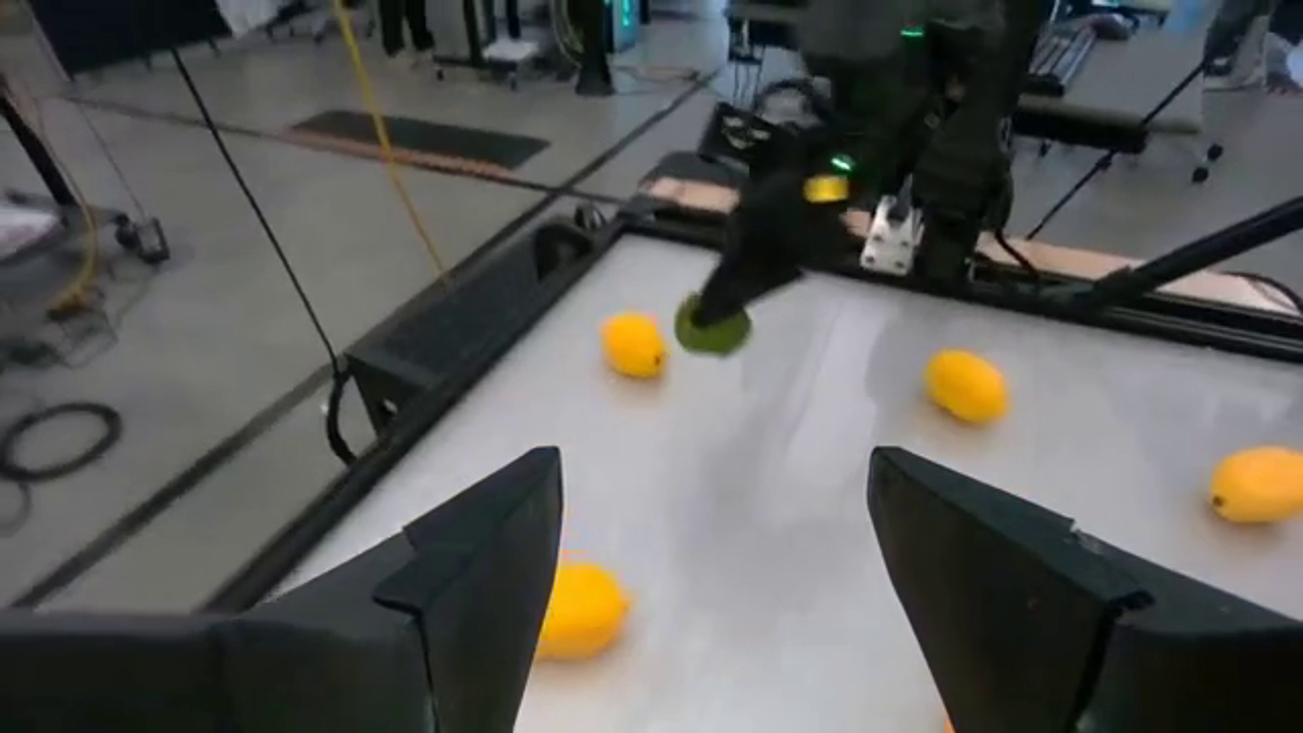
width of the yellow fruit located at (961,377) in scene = 7.0 centimeters
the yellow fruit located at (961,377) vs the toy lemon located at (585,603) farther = the yellow fruit
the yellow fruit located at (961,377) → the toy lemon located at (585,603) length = 35.0 centimeters
